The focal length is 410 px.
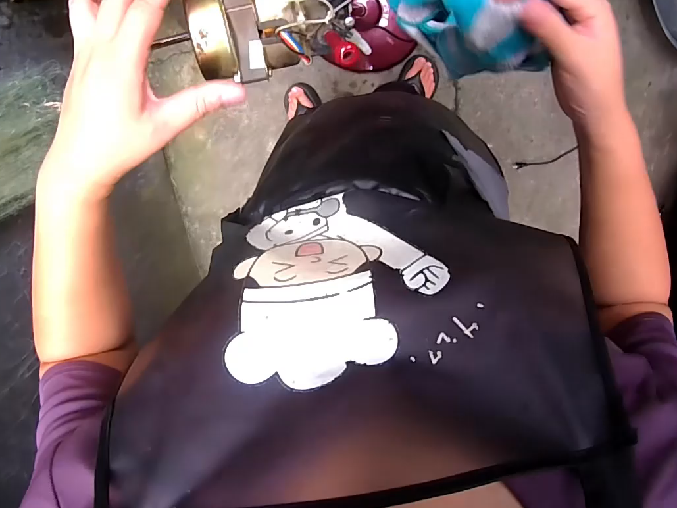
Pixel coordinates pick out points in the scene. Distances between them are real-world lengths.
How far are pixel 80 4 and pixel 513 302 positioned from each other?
31.1 cm

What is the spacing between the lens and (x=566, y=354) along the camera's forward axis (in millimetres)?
183

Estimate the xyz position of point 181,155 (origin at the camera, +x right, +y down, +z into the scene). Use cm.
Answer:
(-62.7, -39.3, 151.1)

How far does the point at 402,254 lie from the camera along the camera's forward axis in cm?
23.3

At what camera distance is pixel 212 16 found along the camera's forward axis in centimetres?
22.3

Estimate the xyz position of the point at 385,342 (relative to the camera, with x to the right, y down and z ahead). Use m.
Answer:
(0.025, 0.045, 0.205)

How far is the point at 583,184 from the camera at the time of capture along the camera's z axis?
30.8 cm

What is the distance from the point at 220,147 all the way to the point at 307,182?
1183mm

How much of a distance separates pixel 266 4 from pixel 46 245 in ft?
0.770

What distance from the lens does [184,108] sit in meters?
0.225

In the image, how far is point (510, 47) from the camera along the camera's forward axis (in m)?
0.241

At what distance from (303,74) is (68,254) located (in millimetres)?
1180

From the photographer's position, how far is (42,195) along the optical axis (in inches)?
8.92

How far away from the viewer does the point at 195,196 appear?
5.408 feet

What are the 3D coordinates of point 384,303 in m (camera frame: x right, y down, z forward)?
(0.024, 0.026, 0.212)

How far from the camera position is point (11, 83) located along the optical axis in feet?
2.180
